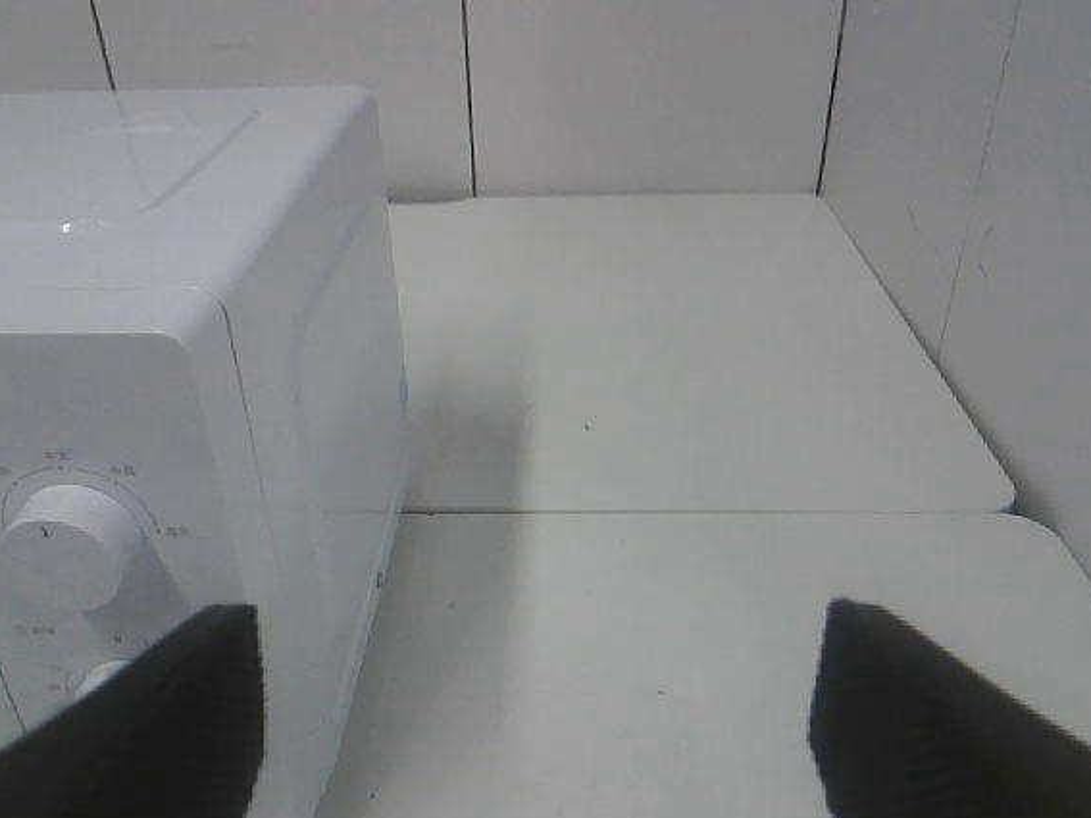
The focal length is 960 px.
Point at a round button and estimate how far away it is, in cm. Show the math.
Position in the image: (70, 543)
Endpoints: (39, 600), (99, 490)
Size in the image = √((99 − 39)² + (600 − 490)²) = 125 px
Actual size ≈ 3.9 cm
Depth = focal length × actual size ÷ size in the image = 960 × 3.9 ÷ 125 = 30.0 cm
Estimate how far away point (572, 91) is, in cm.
102.0
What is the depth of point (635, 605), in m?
0.540
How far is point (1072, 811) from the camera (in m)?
0.073
